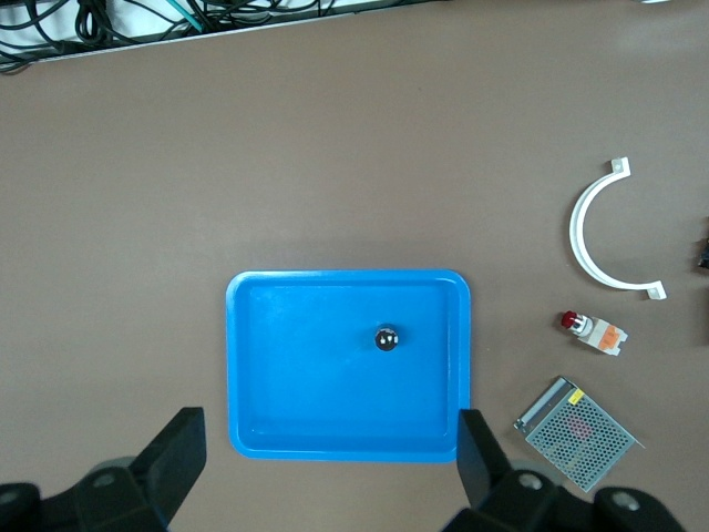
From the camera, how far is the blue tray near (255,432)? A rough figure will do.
616mm
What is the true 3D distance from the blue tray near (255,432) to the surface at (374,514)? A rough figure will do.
211mm
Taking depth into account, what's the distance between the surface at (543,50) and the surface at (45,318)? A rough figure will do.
817mm
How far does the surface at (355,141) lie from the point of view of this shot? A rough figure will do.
606mm
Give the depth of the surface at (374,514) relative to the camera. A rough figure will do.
621mm
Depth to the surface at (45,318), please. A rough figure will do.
636mm
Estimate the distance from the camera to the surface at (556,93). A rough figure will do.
590mm
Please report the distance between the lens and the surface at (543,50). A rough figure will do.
590mm
